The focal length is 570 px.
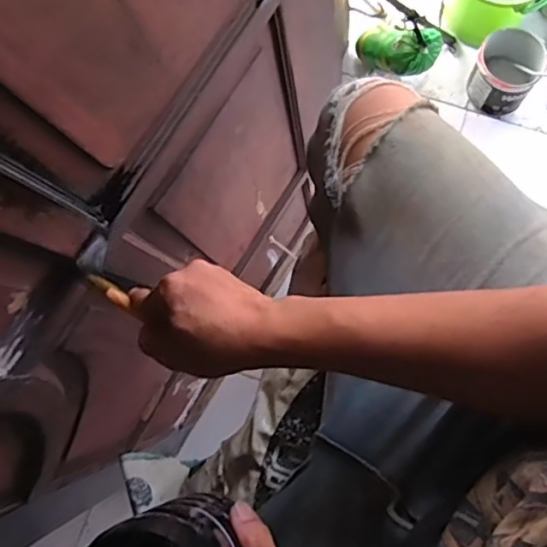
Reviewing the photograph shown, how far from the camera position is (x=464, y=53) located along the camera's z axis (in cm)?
157.9

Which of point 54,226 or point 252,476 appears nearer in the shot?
point 54,226

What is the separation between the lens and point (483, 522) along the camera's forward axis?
0.32 meters

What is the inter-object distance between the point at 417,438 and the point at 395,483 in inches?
1.37

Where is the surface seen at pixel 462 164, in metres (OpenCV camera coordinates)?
(0.151, -0.087, 0.434)

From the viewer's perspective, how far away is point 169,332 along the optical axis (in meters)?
0.39

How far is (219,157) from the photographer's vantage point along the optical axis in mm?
671

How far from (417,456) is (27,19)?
34.9 centimetres

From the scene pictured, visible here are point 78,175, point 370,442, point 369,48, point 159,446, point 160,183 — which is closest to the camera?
point 370,442

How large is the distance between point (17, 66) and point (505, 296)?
0.30 metres

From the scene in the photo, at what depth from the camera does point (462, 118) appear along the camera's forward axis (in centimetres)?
156.9

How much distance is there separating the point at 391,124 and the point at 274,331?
0.22 metres

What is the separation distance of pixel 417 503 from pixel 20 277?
32.5 centimetres

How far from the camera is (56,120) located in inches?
14.95

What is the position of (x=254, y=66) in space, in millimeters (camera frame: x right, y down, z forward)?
(-19, -224, 608)

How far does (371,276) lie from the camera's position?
0.44 meters

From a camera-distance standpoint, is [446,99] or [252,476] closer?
[252,476]

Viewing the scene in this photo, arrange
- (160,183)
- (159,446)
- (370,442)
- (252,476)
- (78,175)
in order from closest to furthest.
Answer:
(370,442) → (78,175) → (252,476) → (160,183) → (159,446)

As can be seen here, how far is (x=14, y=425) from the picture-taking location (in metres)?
0.60

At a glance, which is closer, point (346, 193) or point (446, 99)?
point (346, 193)

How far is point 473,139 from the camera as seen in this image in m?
1.58

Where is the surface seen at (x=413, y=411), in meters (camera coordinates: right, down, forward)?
(0.097, 0.094, 0.388)

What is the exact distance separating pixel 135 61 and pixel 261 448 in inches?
13.17
